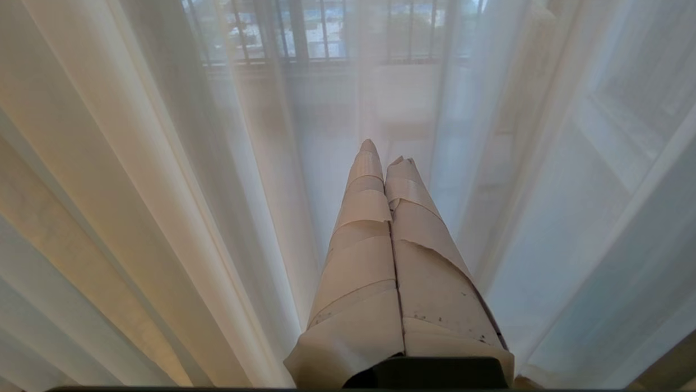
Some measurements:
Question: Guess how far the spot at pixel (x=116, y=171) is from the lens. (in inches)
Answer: 21.7 in

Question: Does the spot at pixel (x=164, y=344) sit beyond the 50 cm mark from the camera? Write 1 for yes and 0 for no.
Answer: 1

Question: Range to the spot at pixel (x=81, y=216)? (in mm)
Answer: 560 mm

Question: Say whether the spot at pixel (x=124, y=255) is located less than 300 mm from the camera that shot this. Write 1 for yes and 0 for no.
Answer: 0

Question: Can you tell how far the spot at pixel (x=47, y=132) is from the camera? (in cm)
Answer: 47.4 cm

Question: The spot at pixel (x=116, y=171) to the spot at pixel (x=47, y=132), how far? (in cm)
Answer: 9.8 cm

